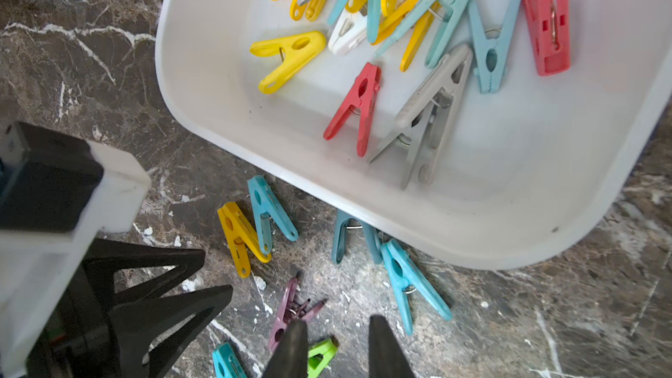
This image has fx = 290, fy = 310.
Question: Which is the farther of the green clothespin near 322,352 and the teal clothespin near 405,275 from the gripper's fingertips?
Answer: green clothespin

Question: Which vertical direction in the image is the green clothespin near 322,352 from the red clothespin near 546,0? Answer up or down.
Answer: down

Question: Quick one: in the image, is the red clothespin near 546,0 right of the teal clothespin near 405,275 or left of it?
Answer: right

Question: The red clothespin near 546,0 is where the green clothespin near 322,352 needs to go. Does it have to move closer to the camera or farther from the camera?
Answer: closer

